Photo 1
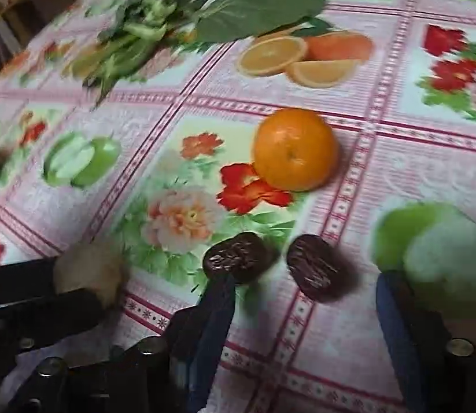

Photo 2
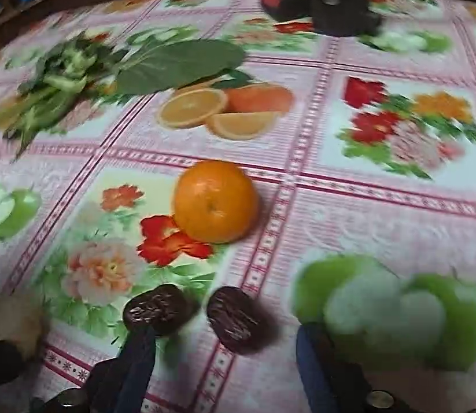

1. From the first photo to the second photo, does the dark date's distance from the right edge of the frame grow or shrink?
grow
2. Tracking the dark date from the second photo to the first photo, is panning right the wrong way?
no
